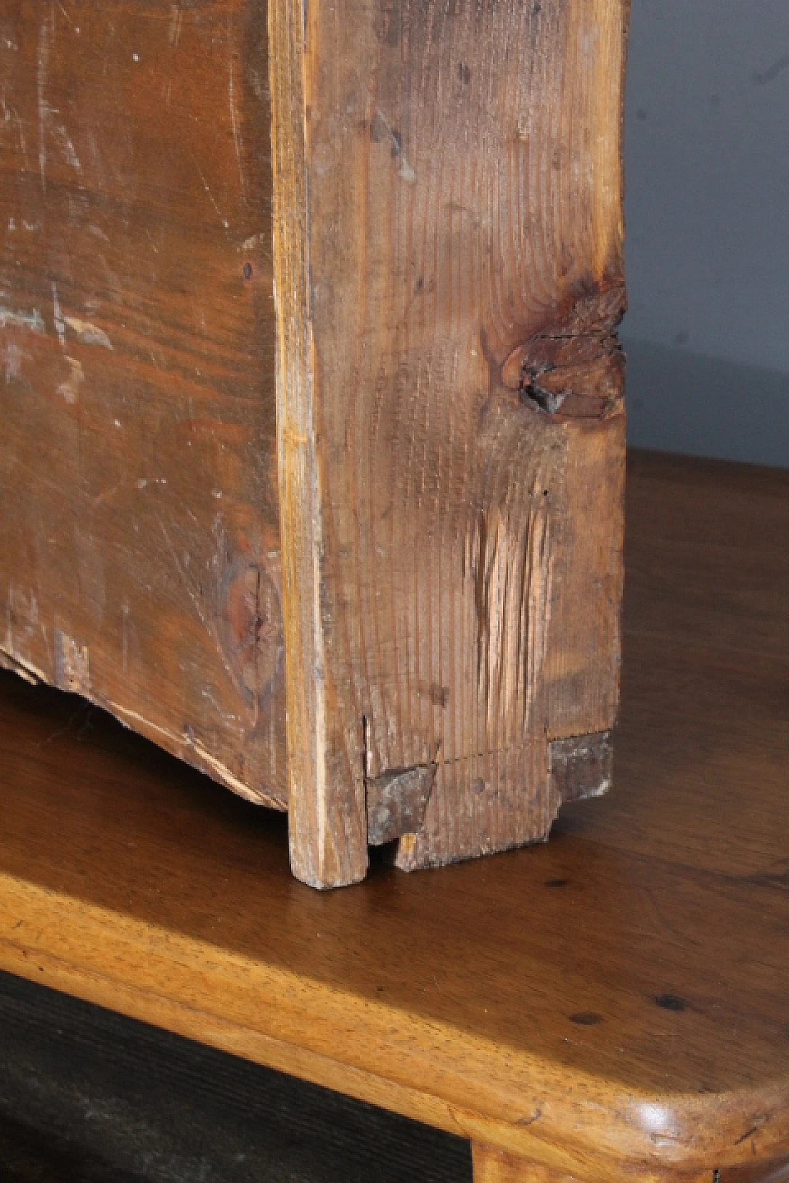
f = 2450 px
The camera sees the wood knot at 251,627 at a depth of 0.740 m.
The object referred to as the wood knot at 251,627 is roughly 0.044 m long.
